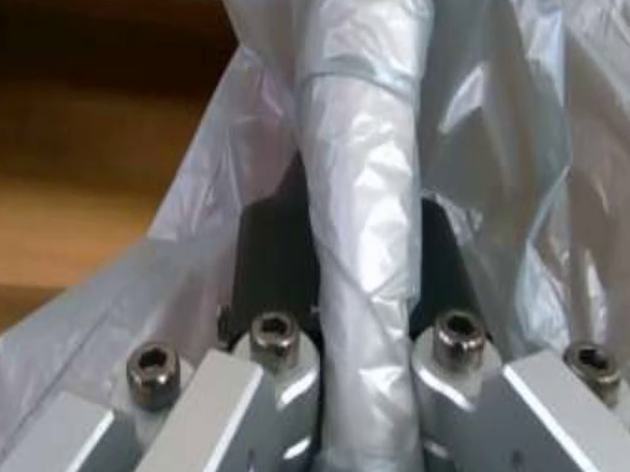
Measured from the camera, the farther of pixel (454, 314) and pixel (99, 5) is pixel (99, 5).
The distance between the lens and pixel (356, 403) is 3.7 inches.
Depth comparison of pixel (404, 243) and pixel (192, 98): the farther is pixel (192, 98).
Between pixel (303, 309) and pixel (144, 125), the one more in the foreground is pixel (303, 309).
